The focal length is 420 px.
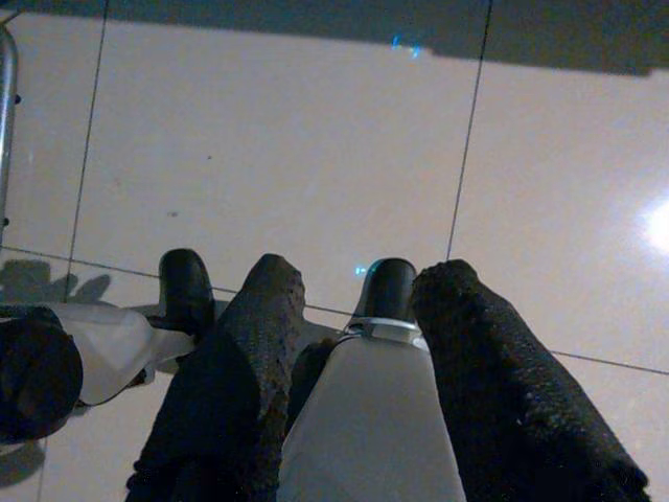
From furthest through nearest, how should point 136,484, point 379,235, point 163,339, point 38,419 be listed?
1. point 379,235
2. point 163,339
3. point 38,419
4. point 136,484

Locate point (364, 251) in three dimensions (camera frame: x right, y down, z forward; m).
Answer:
(0.040, 0.009, 0.593)

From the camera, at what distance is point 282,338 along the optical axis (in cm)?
7.2

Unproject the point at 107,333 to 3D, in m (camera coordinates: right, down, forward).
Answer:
(-0.212, 0.081, 0.384)

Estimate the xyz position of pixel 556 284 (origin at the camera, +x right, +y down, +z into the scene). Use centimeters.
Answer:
(29.7, 5.4, 56.1)

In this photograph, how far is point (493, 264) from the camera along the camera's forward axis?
1.873 feet

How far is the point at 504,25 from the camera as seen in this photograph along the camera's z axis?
563 millimetres

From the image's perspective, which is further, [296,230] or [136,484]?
[296,230]

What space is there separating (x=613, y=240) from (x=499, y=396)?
594mm

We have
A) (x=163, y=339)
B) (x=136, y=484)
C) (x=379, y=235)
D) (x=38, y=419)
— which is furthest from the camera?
(x=379, y=235)

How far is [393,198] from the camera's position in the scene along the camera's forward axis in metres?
0.584

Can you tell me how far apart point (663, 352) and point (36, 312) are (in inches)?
27.71

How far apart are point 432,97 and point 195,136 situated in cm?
34.9

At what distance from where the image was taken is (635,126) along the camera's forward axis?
0.541 meters

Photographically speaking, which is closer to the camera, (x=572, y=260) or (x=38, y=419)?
(x=38, y=419)

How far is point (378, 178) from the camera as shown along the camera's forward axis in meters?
0.586

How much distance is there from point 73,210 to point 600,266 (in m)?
0.784

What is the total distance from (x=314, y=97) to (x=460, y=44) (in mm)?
214

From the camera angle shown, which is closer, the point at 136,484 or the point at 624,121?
the point at 136,484

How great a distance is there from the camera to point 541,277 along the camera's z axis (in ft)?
1.848

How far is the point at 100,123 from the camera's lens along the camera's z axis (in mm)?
649

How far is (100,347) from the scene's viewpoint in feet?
1.221

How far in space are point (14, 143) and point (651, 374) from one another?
100.5 centimetres
